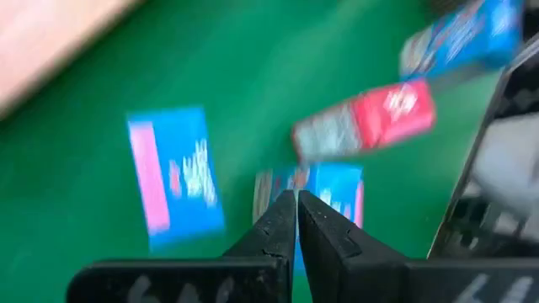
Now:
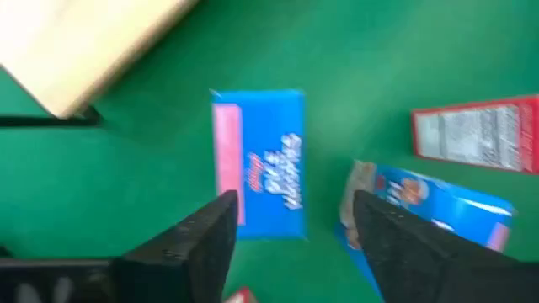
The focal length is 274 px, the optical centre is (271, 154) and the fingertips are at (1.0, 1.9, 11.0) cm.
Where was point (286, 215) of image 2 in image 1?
[206, 209]
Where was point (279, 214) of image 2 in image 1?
[199, 209]
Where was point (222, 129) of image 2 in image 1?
[140, 145]
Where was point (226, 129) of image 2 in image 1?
[144, 145]
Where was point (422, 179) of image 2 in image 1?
[307, 167]
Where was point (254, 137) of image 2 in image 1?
[169, 147]
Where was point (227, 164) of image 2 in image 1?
[148, 174]
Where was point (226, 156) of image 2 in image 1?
[145, 167]
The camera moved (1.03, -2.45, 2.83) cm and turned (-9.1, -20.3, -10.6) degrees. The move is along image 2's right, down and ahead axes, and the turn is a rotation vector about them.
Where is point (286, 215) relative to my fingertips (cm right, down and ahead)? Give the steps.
In image 1: (206, 209)
Lens distortion: small
With the camera's turn undone = (206, 209) rotated by (9.1, 20.3, 10.6) degrees = (300, 160)
Disparity in y = 160 - 215 = -55 px
Pixels from centre = 160 - 154 = 6 px
Depth = (focal length * move down - pixels from centre * move ahead) / disparity = (274 * (-2.45) - 6 * 2.83) / (-55) = (-671.3 - 16.98) / (-55) = -688.28 / (-55) = 12.5 cm
Right of the camera = (x - centre x) * depth / focal length = (286 - 271) * 12.5 / 274 = 0.7 cm
Down from the camera = (y - centre y) * depth / focal length = (215 - 154) * 12.5 / 274 = 2.8 cm
From the fingertips = (right, down, depth) - fingertips = (0.7, 2.8, 12.5) - (1.0, 1.9, 11.0) = (-0.3, 0.9, 1.5) cm
Between the fingers? maybe
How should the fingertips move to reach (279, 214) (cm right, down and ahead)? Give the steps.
In image 1: (199, 209)
Lens distortion: small
With the camera's turn undone = (199, 209) rotated by (9.1, 20.3, 10.6) degrees = (293, 159)
Disparity in y = 159 - 214 = -55 px
Pixels from centre = 159 - 154 = 5 px
Depth = (focal length * move down - pixels from centre * move ahead) / disparity = (274 * (-2.45) - 5 * 2.83) / (-55) = (-671.3 - 14.15) / (-55) = -685.45 / (-55) = 12.5 cm
Right of the camera = (x - centre x) * depth / focal length = (279 - 271) * 12.5 / 274 = 0.4 cm
Down from the camera = (y - centre y) * depth / focal length = (214 - 154) * 12.5 / 274 = 2.7 cm
From the fingertips = (right, down, depth) - fingertips = (0.4, 2.7, 12.5) - (1.0, 1.9, 11.0) = (-0.6, 0.8, 1.5) cm
Between the fingers? maybe
